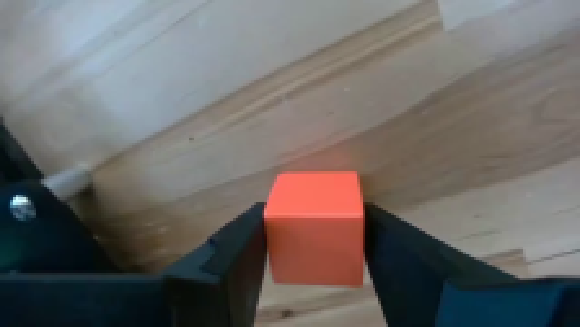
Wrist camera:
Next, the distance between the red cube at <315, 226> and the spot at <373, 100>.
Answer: That's roughly 0.047 m.
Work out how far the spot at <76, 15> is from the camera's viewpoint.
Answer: 0.103 m, roughly.
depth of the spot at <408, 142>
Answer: I'd estimate 0.105 m.
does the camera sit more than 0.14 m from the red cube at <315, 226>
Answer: no
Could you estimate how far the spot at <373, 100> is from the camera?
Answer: 0.101 m.
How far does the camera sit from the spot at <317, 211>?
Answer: It's about 0.089 m away.
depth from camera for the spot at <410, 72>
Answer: About 0.095 m.
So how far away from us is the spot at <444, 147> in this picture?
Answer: About 0.104 m from the camera.
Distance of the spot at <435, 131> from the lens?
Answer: Maybe 0.102 m.
